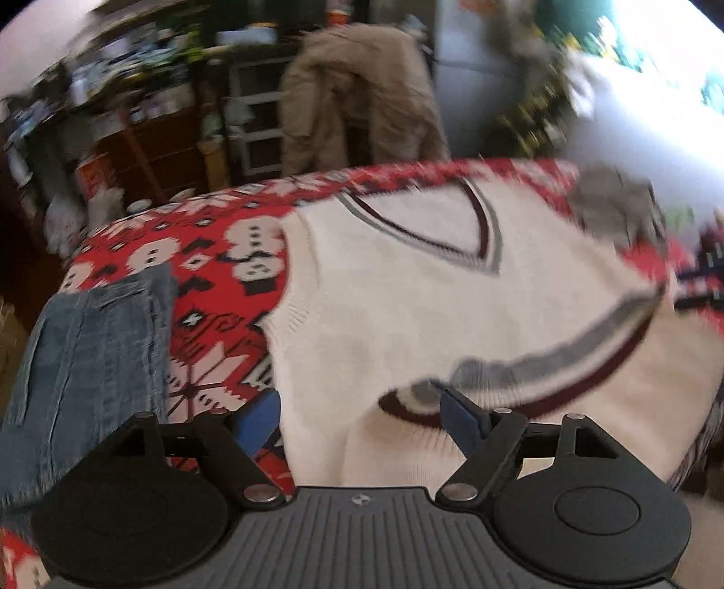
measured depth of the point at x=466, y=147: 61.1 in.
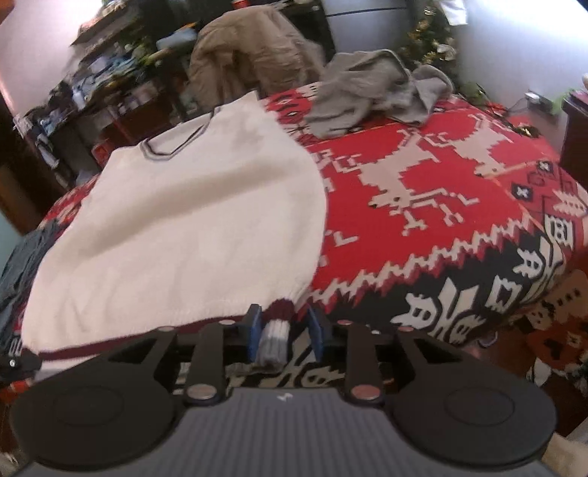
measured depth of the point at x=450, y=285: 6.3 in.
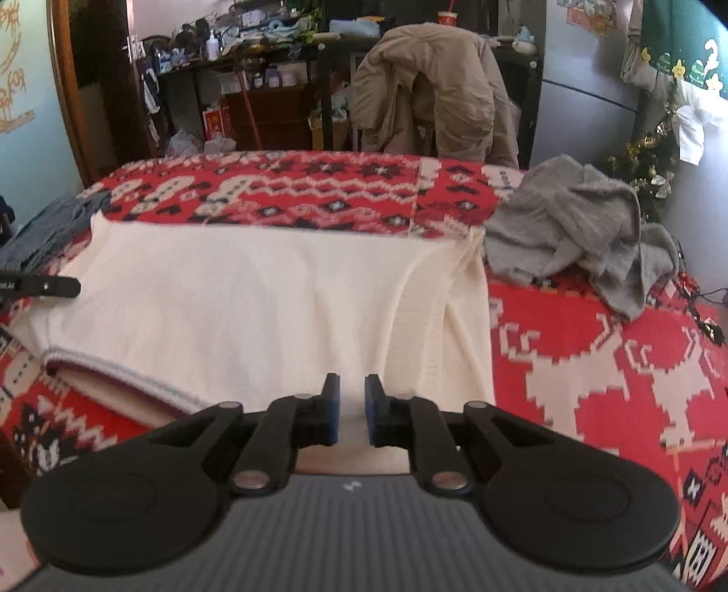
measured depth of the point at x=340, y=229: 13.0 in.
